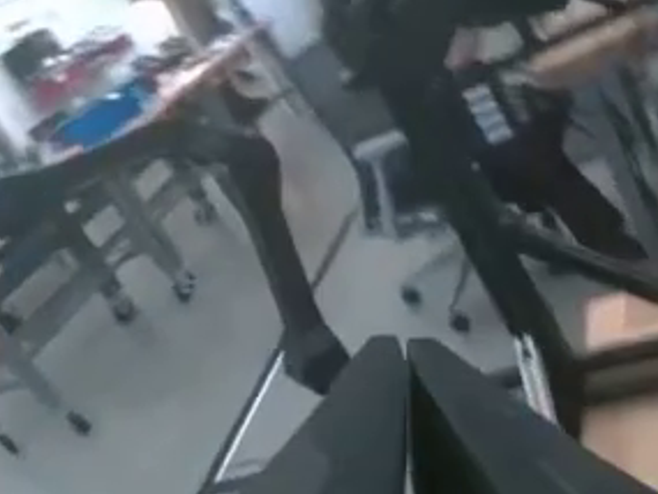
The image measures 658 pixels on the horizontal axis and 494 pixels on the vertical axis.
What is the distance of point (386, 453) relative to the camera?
0.230 feet

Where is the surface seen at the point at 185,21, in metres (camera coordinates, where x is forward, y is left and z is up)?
(4.289, 0.813, 1.277)

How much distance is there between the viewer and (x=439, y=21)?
318 millimetres

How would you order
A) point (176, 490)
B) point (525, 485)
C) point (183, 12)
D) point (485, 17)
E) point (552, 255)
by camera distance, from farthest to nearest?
point (183, 12), point (176, 490), point (552, 255), point (485, 17), point (525, 485)

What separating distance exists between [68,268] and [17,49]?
3.913 feet

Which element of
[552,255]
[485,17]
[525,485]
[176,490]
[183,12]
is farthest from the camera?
[183,12]

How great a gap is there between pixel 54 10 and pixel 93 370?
6.279 ft

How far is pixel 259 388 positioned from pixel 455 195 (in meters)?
2.319

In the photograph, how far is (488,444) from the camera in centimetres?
7.3

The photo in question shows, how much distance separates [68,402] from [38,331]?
506 millimetres

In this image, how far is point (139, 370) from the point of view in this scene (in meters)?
3.478

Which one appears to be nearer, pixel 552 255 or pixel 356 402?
pixel 356 402

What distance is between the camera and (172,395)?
10.282 ft

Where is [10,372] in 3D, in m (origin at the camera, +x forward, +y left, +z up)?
(3.615, 1.540, -0.609)

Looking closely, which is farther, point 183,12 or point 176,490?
point 183,12

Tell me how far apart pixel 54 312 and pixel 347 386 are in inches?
158.65

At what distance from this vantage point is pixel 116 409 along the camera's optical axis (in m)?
3.268

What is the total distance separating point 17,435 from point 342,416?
12.590 feet

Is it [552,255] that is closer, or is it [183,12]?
[552,255]

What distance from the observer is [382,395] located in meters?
0.086

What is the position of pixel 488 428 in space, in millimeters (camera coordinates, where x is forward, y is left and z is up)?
(77, -16, -19)

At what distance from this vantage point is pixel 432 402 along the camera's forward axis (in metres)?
0.087

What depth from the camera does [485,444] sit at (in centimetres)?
7.3
